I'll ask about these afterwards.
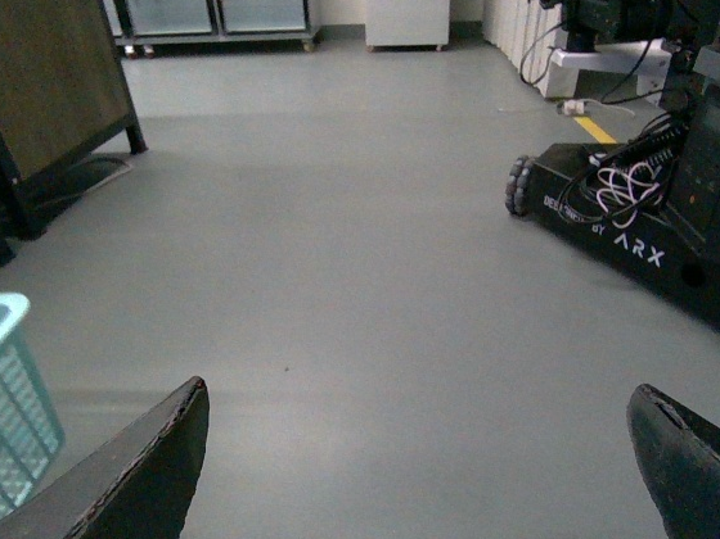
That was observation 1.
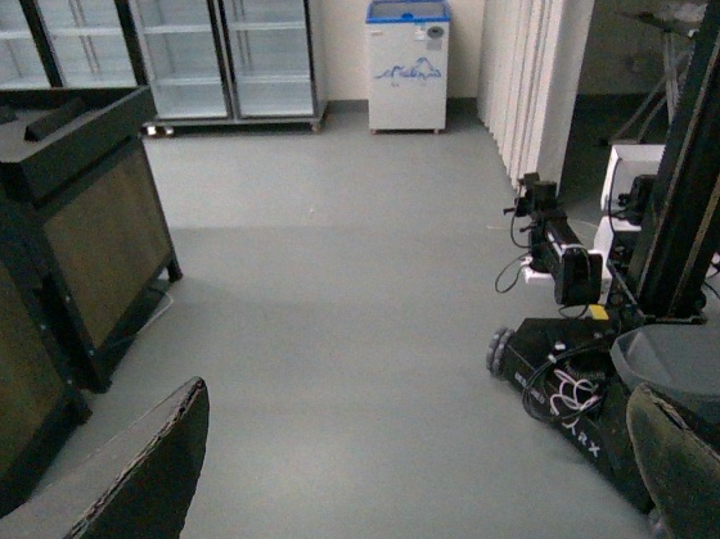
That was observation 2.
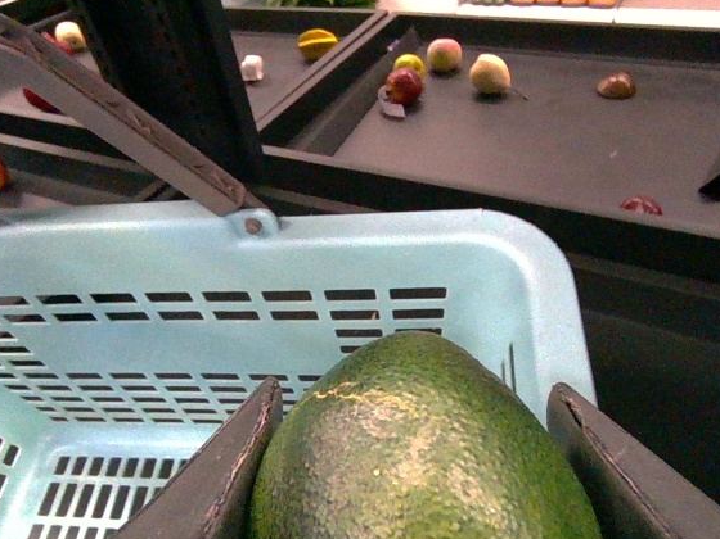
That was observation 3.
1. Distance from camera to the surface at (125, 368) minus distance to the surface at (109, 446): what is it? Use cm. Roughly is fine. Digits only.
-7
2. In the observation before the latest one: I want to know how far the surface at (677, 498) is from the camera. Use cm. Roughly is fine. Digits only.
8
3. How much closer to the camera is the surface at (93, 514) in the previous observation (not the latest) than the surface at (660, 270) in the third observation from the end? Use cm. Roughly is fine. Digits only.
87
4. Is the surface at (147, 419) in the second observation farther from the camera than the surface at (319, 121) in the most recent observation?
Nope.
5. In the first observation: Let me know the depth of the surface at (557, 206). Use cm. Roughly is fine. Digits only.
114
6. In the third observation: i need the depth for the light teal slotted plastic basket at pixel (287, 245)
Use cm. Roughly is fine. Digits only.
22
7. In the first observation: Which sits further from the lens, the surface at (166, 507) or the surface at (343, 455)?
surface at (343, 455)
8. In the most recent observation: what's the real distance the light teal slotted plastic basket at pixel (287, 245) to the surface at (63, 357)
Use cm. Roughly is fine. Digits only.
18
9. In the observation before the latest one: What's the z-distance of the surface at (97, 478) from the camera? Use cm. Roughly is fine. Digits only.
7
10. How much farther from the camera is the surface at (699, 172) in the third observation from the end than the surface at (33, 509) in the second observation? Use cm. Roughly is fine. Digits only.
73
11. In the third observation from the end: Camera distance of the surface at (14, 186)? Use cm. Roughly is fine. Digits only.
127
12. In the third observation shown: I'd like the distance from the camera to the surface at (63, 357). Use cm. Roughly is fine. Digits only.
30
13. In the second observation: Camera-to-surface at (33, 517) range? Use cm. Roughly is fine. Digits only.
7
